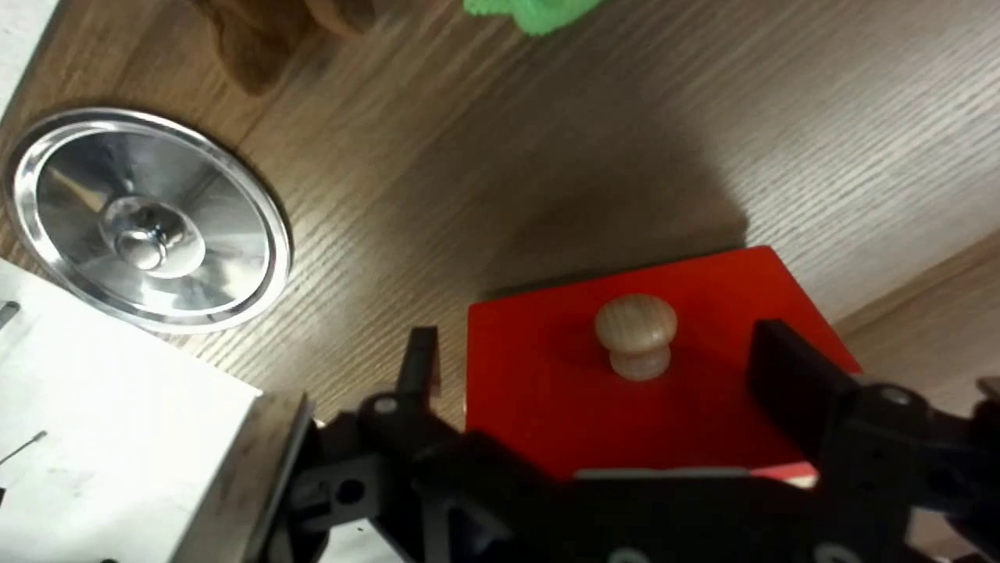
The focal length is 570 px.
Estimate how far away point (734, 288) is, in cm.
19.8
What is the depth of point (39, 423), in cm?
135.2
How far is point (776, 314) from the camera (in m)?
0.182
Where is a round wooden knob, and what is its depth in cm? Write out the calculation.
Pixel: (637, 333)
Endpoints: (635, 294), (635, 381)
Size in the image = 381 - 294 = 87 px
Physical size ~ 2.7 cm
Depth = focal length * physical size / size in the image = 570 * 2.7 / 87 = 17.7 cm
